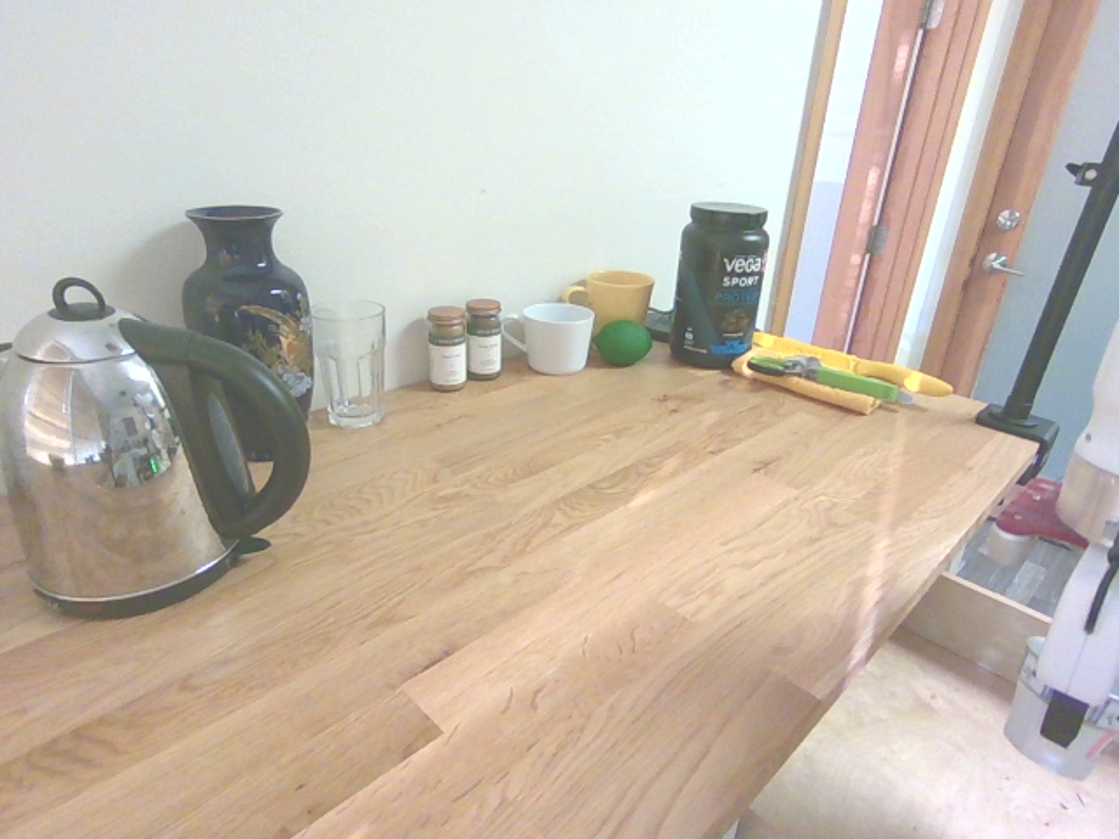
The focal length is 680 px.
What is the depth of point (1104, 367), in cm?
42.0
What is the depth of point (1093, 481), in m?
0.423
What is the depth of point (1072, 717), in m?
0.488
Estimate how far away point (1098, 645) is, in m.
0.388
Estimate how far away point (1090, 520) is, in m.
0.427
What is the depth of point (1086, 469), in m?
0.428
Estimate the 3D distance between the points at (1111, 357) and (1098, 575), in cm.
13.1
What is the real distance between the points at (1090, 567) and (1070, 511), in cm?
5.1
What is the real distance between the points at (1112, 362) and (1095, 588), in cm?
13.5
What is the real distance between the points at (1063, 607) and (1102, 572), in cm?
3.0
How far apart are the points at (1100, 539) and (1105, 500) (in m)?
0.025
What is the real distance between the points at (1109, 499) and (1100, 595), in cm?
7.1
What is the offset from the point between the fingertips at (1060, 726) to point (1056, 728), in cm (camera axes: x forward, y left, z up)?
-0.5, 0.6, 0.1
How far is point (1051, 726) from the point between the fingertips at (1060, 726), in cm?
0.9
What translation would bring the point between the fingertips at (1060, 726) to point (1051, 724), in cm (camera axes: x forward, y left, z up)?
-0.3, 0.9, 0.3
